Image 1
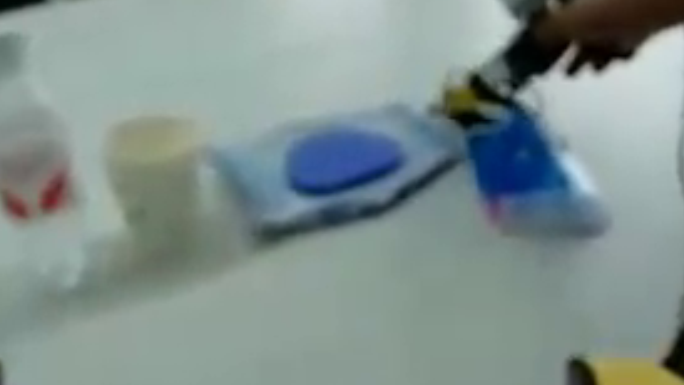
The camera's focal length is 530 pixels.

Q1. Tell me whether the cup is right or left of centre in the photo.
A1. left

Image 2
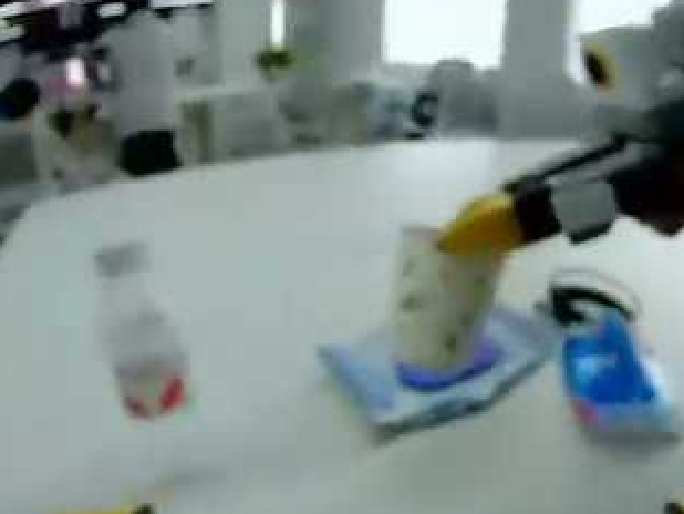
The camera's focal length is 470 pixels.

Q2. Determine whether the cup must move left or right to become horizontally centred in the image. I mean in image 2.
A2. left

